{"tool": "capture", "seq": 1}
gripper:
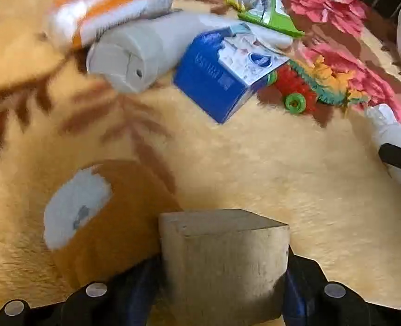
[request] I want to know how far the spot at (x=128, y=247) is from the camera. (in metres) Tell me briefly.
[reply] Estimated at 0.091 m.
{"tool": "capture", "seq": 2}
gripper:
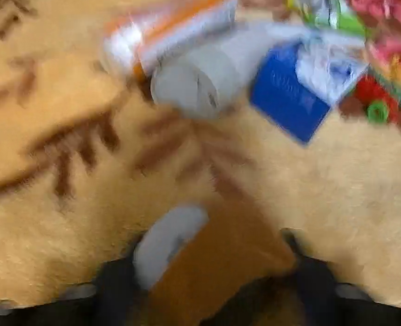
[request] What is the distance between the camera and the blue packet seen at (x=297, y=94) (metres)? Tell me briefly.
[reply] About 0.167 m from the camera.
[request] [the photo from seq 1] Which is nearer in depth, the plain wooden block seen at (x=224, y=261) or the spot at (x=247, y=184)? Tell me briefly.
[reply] Should be the plain wooden block seen at (x=224, y=261).
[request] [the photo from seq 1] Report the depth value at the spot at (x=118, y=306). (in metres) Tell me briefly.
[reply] 0.072 m or so.
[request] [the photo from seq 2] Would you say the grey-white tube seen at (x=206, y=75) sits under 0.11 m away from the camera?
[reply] no
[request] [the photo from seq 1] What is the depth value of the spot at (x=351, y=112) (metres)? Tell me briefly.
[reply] The spot at (x=351, y=112) sits about 0.300 m away.
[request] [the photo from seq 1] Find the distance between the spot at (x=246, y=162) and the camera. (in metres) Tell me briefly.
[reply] About 0.189 m from the camera.
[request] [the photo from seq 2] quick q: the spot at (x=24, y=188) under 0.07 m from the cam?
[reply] no
